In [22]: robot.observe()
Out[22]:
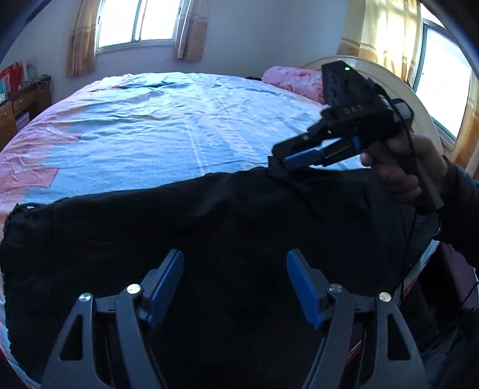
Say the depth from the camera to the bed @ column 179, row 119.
Its depth is about 32.4 cm.
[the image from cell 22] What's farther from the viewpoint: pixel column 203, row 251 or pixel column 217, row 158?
My answer is pixel column 217, row 158.
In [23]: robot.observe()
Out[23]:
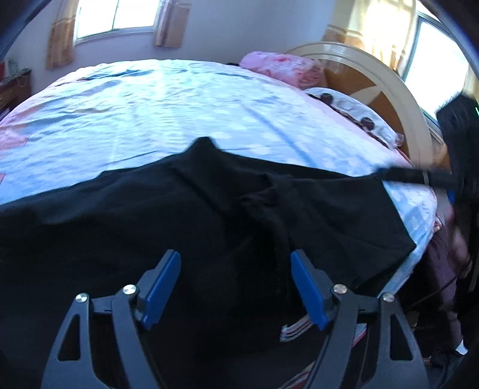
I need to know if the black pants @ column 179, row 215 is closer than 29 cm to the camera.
yes
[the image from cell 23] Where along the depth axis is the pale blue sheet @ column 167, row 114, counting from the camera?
27.1 cm.
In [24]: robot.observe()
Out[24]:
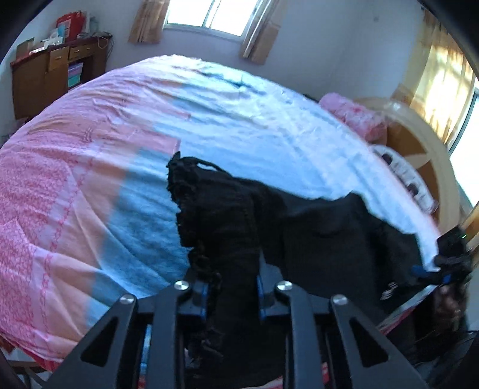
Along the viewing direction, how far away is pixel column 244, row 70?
That's 175.0 cm.
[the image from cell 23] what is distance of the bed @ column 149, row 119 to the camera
I'd estimate 24.6 cm.
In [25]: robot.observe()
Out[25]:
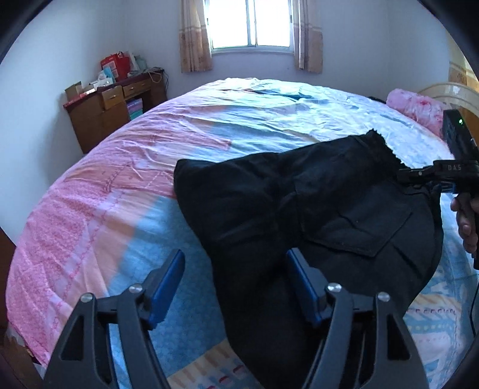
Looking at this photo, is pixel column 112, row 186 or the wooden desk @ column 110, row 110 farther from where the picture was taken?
The more distant is the wooden desk @ column 110, row 110.
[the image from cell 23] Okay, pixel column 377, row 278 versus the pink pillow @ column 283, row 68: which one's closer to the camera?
Looks like pixel column 377, row 278.
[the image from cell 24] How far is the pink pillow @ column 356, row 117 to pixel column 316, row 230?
Just about 137.9 cm.
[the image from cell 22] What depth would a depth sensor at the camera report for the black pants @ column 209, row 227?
I'd estimate 14.0 cm.
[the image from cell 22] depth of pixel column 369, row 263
Roughly 14.8 cm from the viewpoint.
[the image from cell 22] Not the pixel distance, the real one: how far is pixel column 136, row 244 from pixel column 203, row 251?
Best guess: 5.1 cm.
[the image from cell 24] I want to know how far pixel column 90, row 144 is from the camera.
I'd say 16.2 cm.
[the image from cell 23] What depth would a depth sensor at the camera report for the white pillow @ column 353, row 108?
Its depth is about 71.0 cm.
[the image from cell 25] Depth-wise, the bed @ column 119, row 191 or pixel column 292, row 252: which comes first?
Pixel column 292, row 252 is in front.
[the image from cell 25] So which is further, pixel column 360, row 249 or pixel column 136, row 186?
It would be pixel column 136, row 186.
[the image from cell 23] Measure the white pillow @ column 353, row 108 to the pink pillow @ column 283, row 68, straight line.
Estimated: 57.7 cm.
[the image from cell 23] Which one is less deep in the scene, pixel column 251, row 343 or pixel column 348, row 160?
It's pixel column 251, row 343.
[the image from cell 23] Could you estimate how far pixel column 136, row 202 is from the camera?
Roughly 11.9 cm.
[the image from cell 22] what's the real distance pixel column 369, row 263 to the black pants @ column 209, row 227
Close to 17.0 cm.
